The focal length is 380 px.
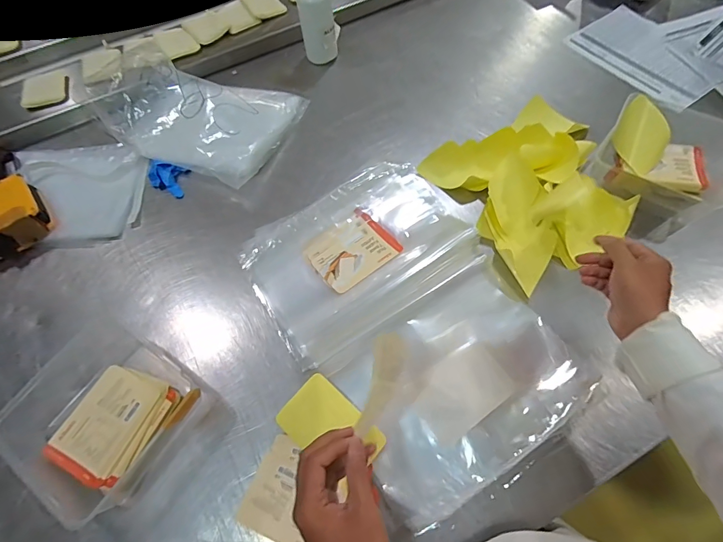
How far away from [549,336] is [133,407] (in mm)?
586

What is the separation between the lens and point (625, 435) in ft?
1.597

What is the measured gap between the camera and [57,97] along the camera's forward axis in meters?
0.777

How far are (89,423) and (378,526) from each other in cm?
41.7

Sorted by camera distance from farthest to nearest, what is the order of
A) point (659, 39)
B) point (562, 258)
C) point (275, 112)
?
point (659, 39) → point (275, 112) → point (562, 258)

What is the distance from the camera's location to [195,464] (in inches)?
19.52

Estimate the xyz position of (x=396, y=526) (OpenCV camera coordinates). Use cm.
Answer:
(4.1, 30.4, 45.4)

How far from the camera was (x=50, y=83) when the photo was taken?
792 mm

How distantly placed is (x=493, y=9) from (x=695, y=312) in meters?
0.808

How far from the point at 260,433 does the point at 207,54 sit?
816 millimetres

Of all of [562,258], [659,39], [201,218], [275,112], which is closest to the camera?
[562,258]

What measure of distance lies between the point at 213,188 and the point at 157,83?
238 mm

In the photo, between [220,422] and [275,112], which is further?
[275,112]

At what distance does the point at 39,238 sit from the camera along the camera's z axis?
66.0 cm

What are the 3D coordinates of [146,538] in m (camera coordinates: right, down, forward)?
(-0.260, 0.324, 0.462)

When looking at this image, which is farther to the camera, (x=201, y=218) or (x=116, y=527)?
(x=201, y=218)

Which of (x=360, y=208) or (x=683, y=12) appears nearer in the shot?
(x=360, y=208)

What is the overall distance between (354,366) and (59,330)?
1.546 ft

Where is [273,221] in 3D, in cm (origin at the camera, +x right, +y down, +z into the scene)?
(-15.1, -8.5, 65.3)

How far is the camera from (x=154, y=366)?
551mm

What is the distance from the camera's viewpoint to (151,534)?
0.464 meters

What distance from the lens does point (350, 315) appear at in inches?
22.20

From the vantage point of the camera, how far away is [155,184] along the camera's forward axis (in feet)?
2.319
